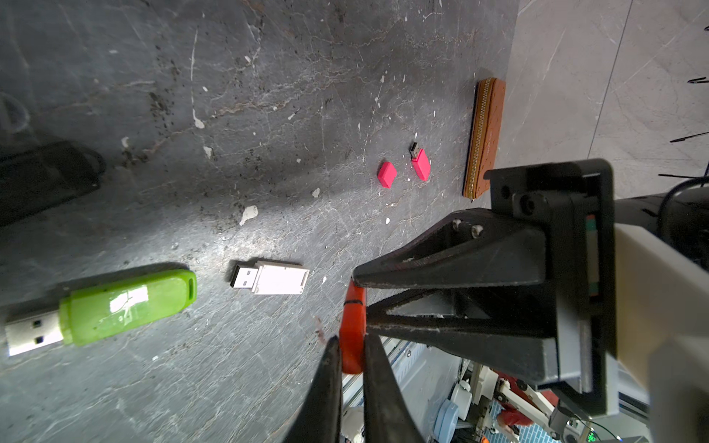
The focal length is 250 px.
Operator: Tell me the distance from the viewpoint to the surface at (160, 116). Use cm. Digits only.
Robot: 10.4
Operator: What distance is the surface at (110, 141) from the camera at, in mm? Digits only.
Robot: 95
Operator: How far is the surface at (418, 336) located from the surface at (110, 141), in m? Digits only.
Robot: 0.141
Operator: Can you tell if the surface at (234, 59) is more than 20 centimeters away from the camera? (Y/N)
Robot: N.
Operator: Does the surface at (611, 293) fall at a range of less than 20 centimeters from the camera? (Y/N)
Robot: Y.
